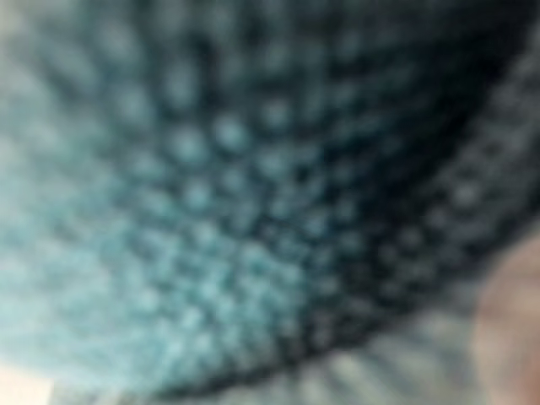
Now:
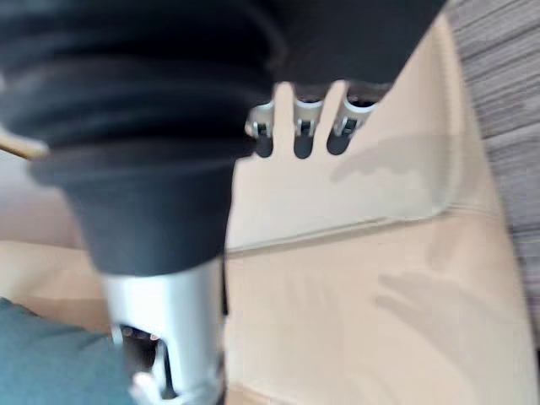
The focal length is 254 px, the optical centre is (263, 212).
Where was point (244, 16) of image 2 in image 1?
moved
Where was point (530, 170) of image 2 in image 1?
out of view
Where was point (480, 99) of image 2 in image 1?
out of view
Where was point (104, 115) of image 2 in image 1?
moved
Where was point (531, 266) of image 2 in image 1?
out of view
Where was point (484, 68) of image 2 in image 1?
out of view
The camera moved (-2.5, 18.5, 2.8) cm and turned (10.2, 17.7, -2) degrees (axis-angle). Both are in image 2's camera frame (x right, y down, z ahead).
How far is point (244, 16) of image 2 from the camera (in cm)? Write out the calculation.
In image 1: it moved, so can't triangulate
Depth by eye ~ 4.6 cm
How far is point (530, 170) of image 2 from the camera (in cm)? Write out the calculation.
In image 1: out of view, so can't triangulate
Depth by eye ~ 46.2 cm
